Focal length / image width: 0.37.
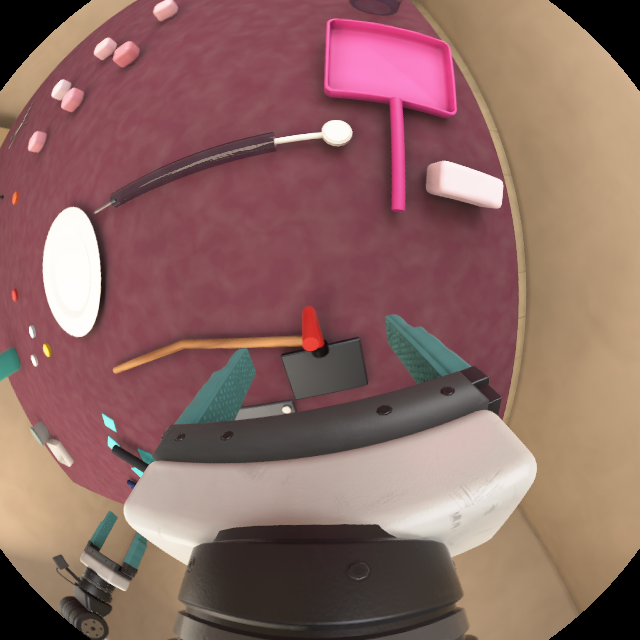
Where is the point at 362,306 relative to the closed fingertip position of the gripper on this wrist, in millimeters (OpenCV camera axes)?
(67, -42, 175)

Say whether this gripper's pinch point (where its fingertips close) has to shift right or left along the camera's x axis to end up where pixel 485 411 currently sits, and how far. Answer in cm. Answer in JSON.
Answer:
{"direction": "right", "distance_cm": 4.6}

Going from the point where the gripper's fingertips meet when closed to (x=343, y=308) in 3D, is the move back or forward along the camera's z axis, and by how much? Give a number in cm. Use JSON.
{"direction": "forward", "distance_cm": 17.6}

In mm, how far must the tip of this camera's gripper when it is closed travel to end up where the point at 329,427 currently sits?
122

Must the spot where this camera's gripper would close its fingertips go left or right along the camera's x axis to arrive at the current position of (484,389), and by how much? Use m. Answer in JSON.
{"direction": "right", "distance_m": 0.063}

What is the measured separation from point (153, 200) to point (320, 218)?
0.293 metres

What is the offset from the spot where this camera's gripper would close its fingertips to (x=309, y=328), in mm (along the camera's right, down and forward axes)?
(-10, -11, 80)

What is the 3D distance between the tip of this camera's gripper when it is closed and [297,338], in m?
0.177

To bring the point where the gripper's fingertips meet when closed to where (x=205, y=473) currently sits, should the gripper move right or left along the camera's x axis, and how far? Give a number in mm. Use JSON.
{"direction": "left", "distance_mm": 30}

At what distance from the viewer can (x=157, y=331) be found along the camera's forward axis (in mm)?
366

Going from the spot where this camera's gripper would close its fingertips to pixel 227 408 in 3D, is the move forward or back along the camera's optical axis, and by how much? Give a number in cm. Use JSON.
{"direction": "back", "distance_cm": 5.9}

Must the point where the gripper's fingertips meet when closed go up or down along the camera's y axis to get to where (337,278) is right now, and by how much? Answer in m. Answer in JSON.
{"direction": "up", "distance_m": 0.082}

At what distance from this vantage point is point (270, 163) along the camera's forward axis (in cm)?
29.5

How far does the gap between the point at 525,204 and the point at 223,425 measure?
1.639 m

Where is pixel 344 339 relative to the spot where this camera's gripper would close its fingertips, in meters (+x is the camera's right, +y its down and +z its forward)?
(0.041, 0.010, 0.190)

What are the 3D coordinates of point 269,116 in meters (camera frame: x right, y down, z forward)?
(-0.079, -0.320, 0.269)

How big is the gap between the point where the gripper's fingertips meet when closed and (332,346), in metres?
0.184

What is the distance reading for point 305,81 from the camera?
249 mm

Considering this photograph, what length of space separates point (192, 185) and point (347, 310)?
32.3cm

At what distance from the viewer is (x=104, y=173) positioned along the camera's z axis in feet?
0.885
